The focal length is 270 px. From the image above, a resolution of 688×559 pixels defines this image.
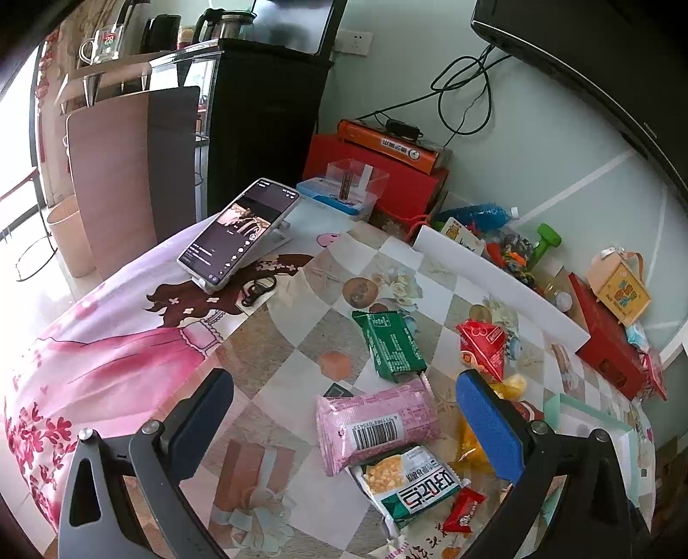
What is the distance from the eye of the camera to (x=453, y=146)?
571mm

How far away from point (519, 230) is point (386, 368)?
0.63 metres

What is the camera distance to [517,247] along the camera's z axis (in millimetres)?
543

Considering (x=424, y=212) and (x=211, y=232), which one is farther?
(x=424, y=212)

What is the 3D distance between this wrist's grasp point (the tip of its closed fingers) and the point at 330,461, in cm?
9.5

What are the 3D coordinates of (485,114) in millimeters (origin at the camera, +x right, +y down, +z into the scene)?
(357, -457, 476)

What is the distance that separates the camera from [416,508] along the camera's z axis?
12.9 cm

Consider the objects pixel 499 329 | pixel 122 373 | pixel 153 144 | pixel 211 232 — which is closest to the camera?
pixel 122 373

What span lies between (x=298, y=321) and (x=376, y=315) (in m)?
0.08

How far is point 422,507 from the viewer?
0.13m

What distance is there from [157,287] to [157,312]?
0.03 metres

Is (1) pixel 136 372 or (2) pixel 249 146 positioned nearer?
(1) pixel 136 372

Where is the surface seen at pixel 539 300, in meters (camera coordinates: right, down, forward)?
(0.344, 0.008, 0.371)

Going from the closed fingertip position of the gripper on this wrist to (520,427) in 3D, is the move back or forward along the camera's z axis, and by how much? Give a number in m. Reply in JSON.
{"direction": "back", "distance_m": 0.068}

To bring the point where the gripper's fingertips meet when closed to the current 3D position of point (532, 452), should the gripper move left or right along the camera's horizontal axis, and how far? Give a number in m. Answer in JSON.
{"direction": "right", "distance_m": 0.056}

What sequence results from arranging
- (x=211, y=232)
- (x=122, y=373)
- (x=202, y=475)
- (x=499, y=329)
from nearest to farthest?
(x=202, y=475), (x=122, y=373), (x=499, y=329), (x=211, y=232)

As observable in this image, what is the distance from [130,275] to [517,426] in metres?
0.35

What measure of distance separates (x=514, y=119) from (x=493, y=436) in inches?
28.52

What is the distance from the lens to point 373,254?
36.7 cm

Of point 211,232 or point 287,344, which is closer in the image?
point 287,344

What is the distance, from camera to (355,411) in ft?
0.59

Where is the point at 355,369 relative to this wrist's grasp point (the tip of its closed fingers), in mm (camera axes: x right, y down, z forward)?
(12, 34, 110)

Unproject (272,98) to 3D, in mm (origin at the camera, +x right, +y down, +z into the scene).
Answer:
(-135, -382, 393)

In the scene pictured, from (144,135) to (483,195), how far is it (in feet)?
2.99

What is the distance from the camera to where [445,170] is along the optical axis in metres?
0.60

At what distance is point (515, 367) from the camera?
289 millimetres

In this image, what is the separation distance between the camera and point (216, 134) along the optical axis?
35.3 centimetres
